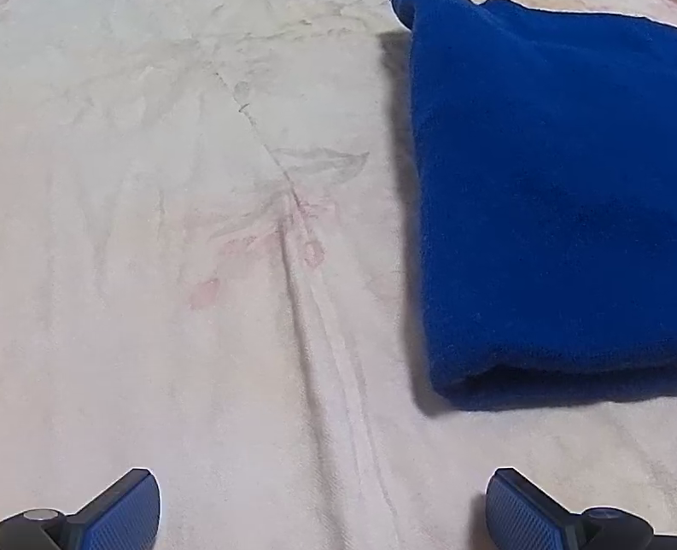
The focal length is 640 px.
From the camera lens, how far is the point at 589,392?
17.7 centimetres

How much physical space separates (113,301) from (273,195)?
0.262ft

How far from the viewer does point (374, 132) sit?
29.1cm

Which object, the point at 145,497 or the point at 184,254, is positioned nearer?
the point at 145,497

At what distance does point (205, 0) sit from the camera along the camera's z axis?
44.9cm

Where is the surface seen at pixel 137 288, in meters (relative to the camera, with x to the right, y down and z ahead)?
(-0.071, 0.004, 0.218)

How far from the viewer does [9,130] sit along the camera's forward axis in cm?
31.5

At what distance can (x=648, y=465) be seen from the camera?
157 mm

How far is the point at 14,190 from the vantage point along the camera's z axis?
0.268 meters

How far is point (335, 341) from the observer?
0.198m

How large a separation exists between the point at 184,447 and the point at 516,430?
0.093 meters

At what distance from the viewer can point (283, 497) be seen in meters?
0.156

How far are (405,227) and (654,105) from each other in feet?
0.431

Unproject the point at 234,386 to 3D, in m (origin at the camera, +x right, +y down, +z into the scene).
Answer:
(-0.031, 0.033, 0.185)

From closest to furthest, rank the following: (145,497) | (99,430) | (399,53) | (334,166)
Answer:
(145,497), (99,430), (334,166), (399,53)

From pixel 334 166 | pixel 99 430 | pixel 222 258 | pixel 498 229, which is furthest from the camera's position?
pixel 334 166

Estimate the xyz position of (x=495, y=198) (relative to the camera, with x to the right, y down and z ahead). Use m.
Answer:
(0.052, -0.026, 0.207)

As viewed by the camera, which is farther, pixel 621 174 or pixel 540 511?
pixel 621 174

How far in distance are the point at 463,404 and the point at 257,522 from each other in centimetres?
6.7

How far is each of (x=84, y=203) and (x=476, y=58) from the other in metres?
0.179

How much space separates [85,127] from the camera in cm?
30.8

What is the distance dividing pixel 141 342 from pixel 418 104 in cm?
14.1

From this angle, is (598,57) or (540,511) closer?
(540,511)
